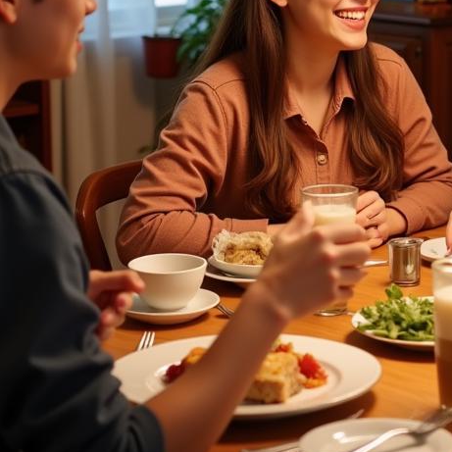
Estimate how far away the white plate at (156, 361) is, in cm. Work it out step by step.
Endpoints: (115, 375), (382, 370)
Actual span ≈ 31.8 cm
Span in pixels = √((382 − 115)² + (375 − 370)²) = 267 px
Focal length ≈ 1440 px
Distance = focal length × actual span ÷ span in pixels = 1440 × 31.8 ÷ 267 = 171.5 cm
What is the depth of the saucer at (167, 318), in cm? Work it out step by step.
Endpoints: (125, 316), (220, 302)
Actual span ≈ 13.1 cm
Span in pixels = √((220 − 125)² + (316 − 302)²) = 96 px
Distance = focal length × actual span ÷ span in pixels = 1440 × 13.1 ÷ 96 = 196.5 cm
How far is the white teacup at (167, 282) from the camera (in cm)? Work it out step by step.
Endpoints: (127, 267), (206, 267)
Actual span ≈ 10.8 cm
Span in pixels = 206 − 127 = 79 px
Distance = focal length × actual span ÷ span in pixels = 1440 × 10.8 ÷ 79 = 196.9 cm
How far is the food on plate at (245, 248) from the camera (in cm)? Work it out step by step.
Endpoints: (212, 247), (270, 249)
Actual span ≈ 8.7 cm
Span in pixels = √((270 − 212)² + (249 − 247)²) = 58 px
Distance = focal length × actual span ÷ span in pixels = 1440 × 8.7 ÷ 58 = 216.0 cm
